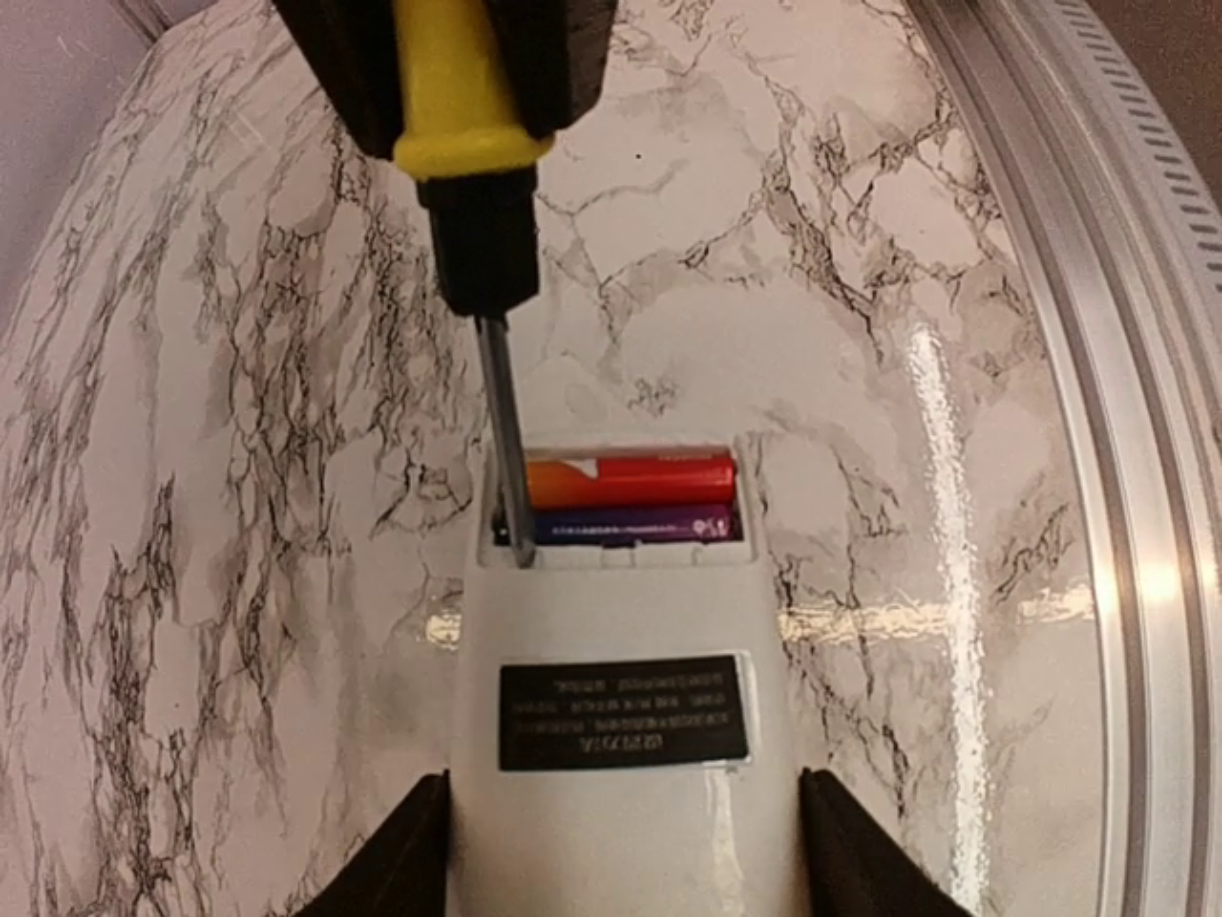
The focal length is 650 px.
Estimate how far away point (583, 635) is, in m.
0.098
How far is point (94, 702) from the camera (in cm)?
23.8
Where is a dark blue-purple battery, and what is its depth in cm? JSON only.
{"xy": [621, 526], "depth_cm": 11.7}
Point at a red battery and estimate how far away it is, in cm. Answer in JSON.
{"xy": [659, 476], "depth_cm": 12.2}
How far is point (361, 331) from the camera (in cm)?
26.1
